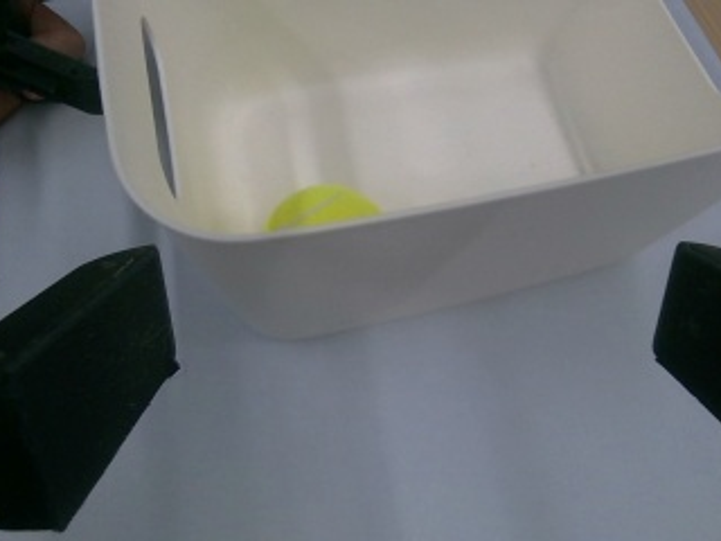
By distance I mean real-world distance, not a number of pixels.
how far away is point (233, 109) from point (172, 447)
19.3cm.
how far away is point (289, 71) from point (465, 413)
22.6cm.
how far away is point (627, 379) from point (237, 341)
21.4cm.
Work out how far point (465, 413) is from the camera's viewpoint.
25.5cm.
